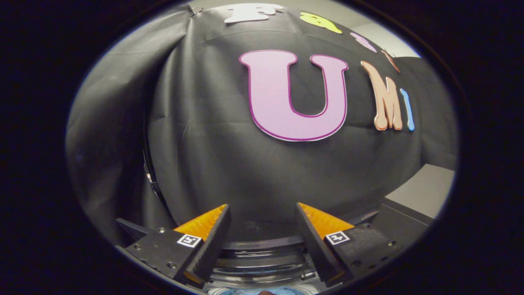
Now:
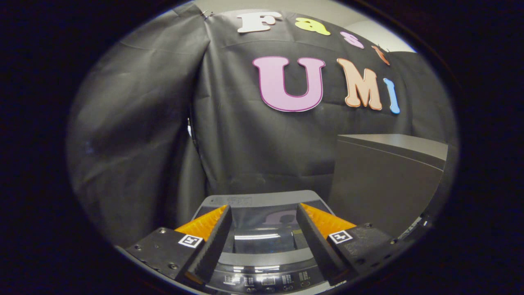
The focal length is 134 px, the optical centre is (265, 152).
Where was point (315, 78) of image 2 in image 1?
[337, 86]
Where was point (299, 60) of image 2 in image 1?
[312, 57]
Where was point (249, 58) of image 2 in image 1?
[236, 53]
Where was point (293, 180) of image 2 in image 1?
[296, 230]
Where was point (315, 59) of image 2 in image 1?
[334, 58]
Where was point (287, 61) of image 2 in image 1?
[294, 58]
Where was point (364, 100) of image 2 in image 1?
[390, 119]
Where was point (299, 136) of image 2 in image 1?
[309, 177]
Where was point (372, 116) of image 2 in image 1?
[394, 138]
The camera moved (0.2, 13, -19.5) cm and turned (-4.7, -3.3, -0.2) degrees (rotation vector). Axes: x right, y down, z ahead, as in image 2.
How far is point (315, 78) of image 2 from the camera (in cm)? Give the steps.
Match in image 1: (337, 86)
Lens distortion: too large to triangulate
Estimated depth ≈ 45.3 cm
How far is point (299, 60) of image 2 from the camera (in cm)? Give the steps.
Match in image 1: (312, 57)
Lens distortion: too large to triangulate
Estimated depth ≈ 42.6 cm
